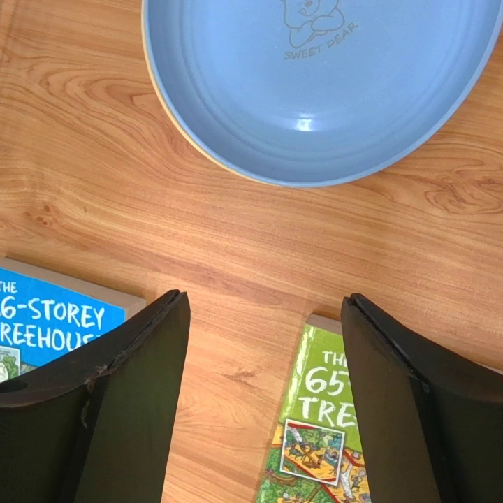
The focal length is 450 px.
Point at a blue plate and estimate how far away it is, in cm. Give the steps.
Position in the image: (311, 86)
Edges: (158, 93), (467, 93)
Apparent size = 467 - 158 = 309 px
True size: about 17.2 cm
Distance = focal length * true size / apparent size = 450 * 17.2 / 309 = 25.0 cm
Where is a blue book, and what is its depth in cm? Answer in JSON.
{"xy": [49, 311], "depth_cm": 32.8}
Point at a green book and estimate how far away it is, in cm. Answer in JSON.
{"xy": [314, 474], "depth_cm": 29.0}
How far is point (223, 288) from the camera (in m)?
0.315
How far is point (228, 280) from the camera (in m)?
0.314
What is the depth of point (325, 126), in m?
0.272
